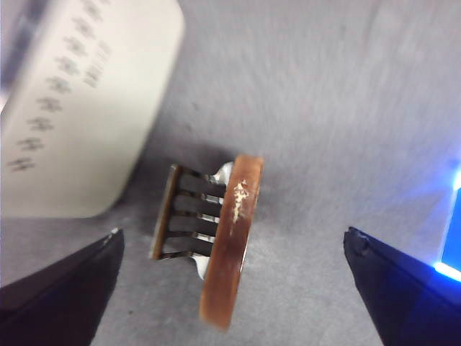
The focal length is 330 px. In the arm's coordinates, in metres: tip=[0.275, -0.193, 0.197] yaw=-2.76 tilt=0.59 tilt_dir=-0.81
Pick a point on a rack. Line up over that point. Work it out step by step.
Rack: pixel (184, 213)
Where the gripper would land: (284, 236)
Offset right in the image ~ -0.089 m
Offset up in the image ~ 0.024 m
Image right, in the arm's axes = (cos(yaw), sin(yaw)) = (cos(-2.76), sin(-2.76)) = (-0.928, -0.372)
Image up, in the arm's axes = (-sin(yaw), cos(yaw)) = (0.372, -0.928)
Move = offset right * image right + offset up * image up = -0.089 * (-0.928, -0.372) + 0.024 * (0.372, -0.928) = (0.092, 0.011) m
Goal = tip + move = (0.275, -0.193) + (0.092, 0.011) = (0.367, -0.182) m
Length of the move = sqrt(0.092**2 + 0.011**2) = 0.093 m
Lined up before moving (within 0.02 m)? 0.093 >= 0.02, so no
